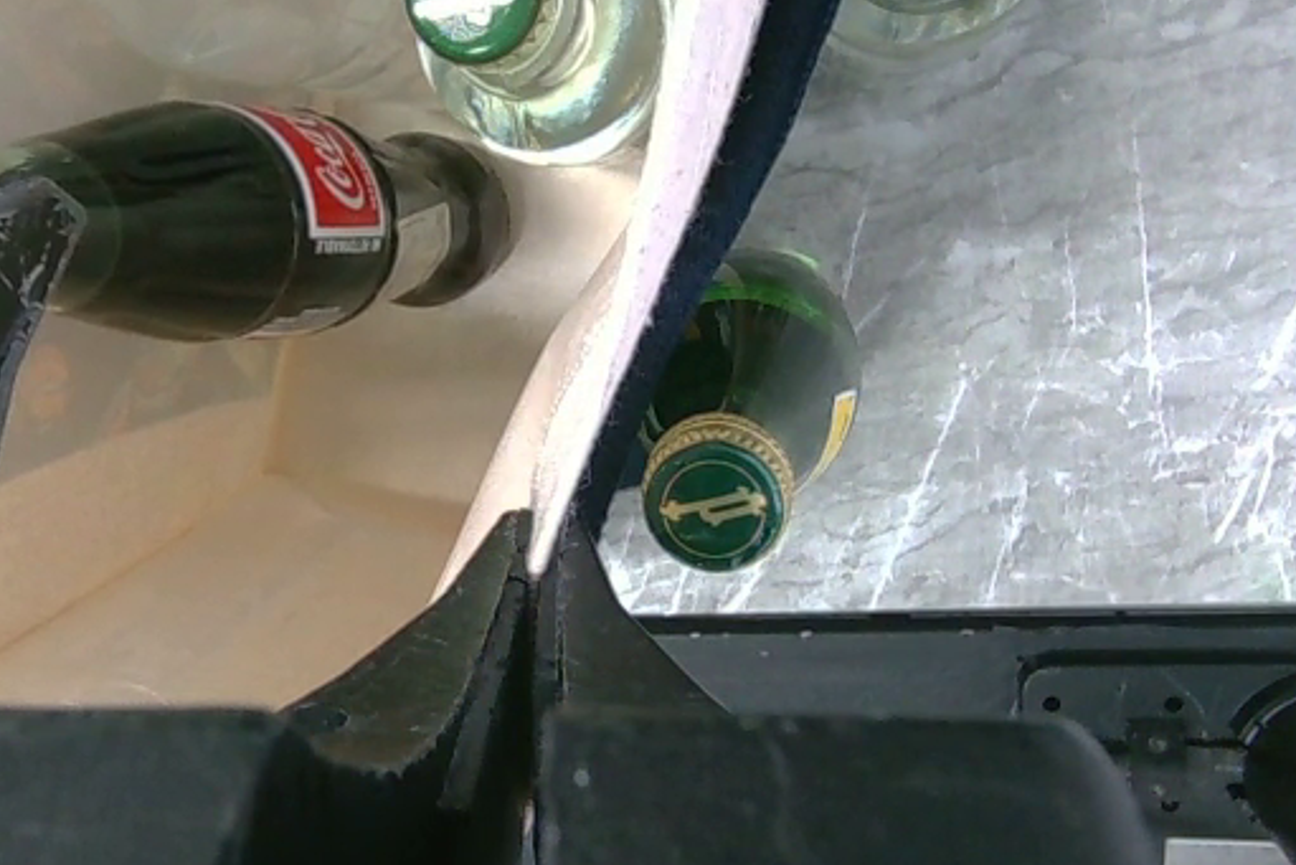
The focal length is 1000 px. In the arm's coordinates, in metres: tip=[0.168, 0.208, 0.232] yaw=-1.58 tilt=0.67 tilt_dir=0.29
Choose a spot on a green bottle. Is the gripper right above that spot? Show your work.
Green bottle: at (729, 508)
Going straight down, the gripper lands at: (711, 323)
Error right in the picture ≈ 0.024 m
Error up in the picture ≈ -0.006 m
Picture right, in the arm's axes = (cos(yaw), sin(yaw)) = (cos(-1.58), sin(-1.58)) = (-0.009, -1.000)
Picture up, in the arm's axes = (-sin(yaw), cos(yaw)) = (1.000, -0.009)
Move = error right × picture right + error up × picture up = 0.024 × (-0.009, -1.000) + (-0.006) × (1.000, -0.009) = (-0.006, -0.024) m
New position = tip + move = (0.168, 0.208) + (-0.006, -0.024) = (0.162, 0.184) m
Distance to move = √((-0.006)² + (-0.024)²) = 0.025 m
Lined up (within 0.02 m)? 0.025 ≥ 0.02, so no
